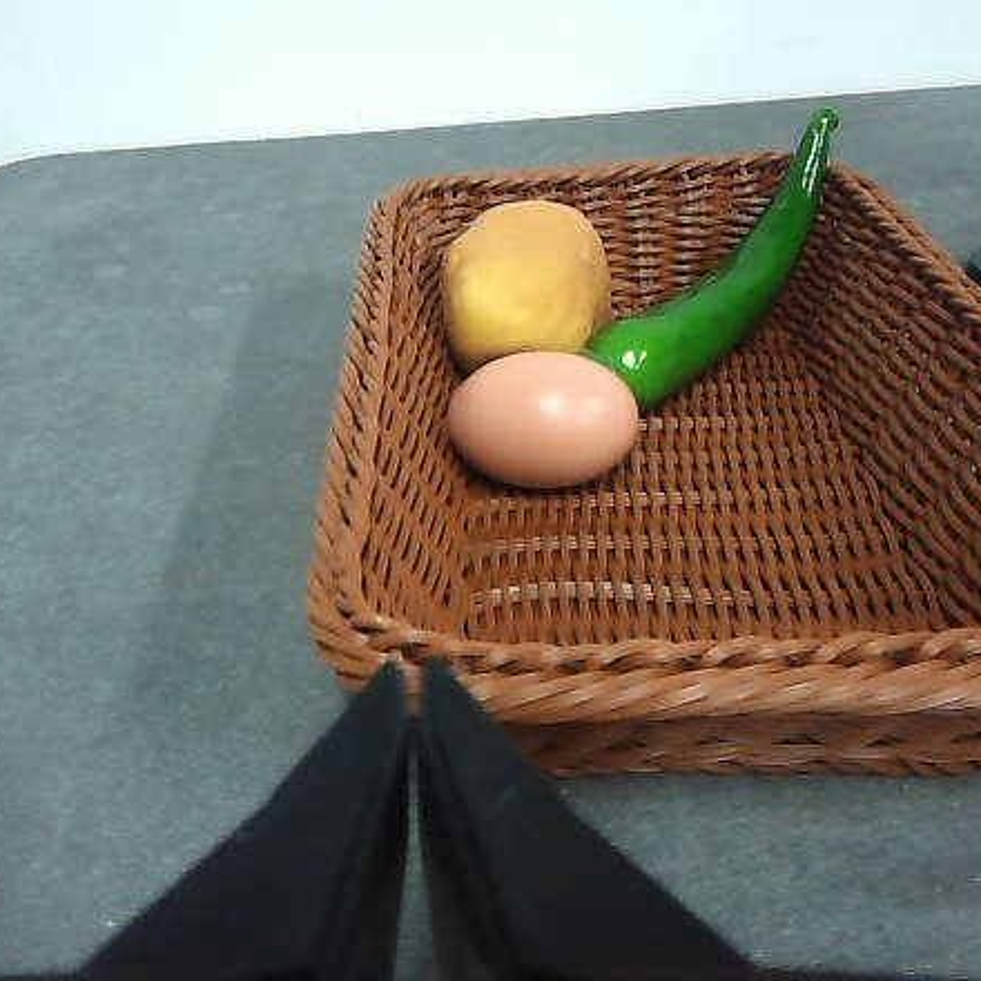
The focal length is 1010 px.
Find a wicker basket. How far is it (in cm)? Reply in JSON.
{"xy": [712, 681], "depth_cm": 19.3}
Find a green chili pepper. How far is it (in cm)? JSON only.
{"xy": [721, 290], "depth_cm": 37.2}
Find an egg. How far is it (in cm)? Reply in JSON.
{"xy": [542, 418], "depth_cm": 30.5}
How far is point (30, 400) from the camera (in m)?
0.418
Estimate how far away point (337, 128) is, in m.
0.696
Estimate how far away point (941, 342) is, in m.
0.309
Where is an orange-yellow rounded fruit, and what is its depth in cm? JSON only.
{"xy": [529, 279], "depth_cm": 34.5}
